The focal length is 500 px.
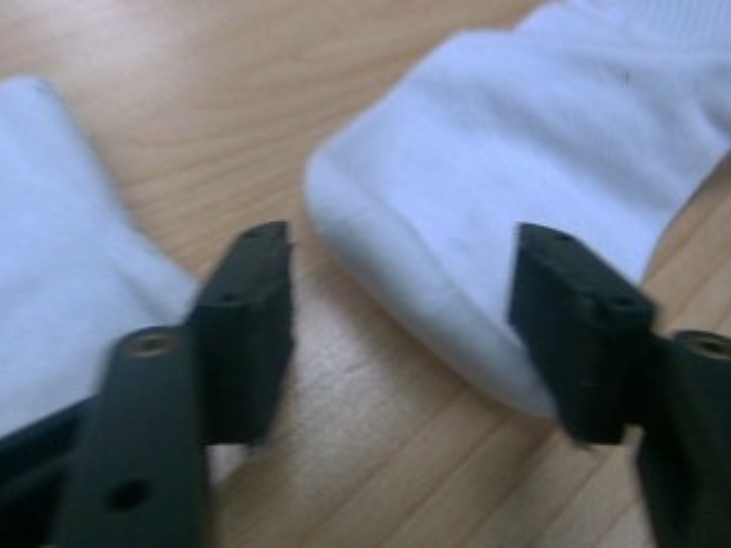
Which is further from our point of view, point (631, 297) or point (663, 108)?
point (663, 108)

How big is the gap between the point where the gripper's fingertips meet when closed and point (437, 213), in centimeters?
1.7

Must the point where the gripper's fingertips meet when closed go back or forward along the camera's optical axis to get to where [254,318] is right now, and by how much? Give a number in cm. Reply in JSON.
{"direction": "back", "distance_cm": 3.8}

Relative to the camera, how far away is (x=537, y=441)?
0.107 meters

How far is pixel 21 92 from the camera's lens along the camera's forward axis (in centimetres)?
11.1

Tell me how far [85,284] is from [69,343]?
0.012 meters

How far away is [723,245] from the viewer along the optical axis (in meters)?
0.135

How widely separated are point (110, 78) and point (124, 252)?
64 millimetres

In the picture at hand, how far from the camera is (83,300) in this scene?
0.332 feet

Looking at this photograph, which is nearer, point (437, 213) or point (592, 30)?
point (437, 213)

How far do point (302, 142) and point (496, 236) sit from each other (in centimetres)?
5.9

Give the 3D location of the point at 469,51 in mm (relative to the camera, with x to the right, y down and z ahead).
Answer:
(29, -62, 138)

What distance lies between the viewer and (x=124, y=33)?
148mm

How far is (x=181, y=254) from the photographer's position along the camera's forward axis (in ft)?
0.387

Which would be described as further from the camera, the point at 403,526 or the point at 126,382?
the point at 403,526

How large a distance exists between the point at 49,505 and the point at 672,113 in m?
0.164

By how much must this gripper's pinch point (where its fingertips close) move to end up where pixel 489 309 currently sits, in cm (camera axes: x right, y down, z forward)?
(1.5, 0.5, -0.9)

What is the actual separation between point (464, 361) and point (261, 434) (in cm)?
3.9

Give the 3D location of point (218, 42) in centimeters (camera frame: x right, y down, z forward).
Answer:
(-4.4, -7.0, 14.9)

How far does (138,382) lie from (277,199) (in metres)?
0.070

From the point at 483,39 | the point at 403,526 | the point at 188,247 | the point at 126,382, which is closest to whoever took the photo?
the point at 126,382

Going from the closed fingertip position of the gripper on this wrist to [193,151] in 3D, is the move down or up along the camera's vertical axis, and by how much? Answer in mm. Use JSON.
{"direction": "up", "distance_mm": 34}

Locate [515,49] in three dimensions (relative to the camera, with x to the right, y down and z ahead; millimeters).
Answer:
(43, -64, 141)

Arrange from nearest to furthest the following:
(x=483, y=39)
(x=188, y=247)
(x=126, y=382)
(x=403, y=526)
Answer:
(x=126, y=382) → (x=403, y=526) → (x=188, y=247) → (x=483, y=39)

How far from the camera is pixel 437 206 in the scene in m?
0.115

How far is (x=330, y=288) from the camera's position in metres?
0.118

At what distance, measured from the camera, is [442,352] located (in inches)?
4.15
